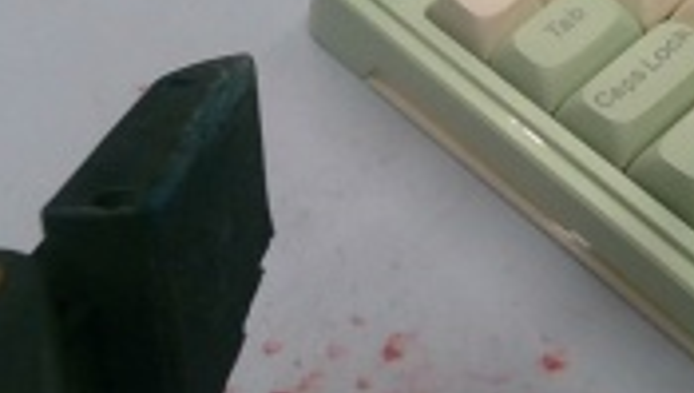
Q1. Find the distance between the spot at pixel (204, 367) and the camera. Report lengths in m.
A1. 0.089 m

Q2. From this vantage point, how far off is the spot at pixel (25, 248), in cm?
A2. 21.8 cm

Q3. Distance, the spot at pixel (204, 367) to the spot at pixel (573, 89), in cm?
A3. 10.4 cm

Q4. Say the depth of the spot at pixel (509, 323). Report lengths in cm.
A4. 17.2 cm

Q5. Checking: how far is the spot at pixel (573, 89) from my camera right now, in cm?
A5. 16.6 cm

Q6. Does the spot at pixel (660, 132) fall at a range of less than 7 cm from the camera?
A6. No

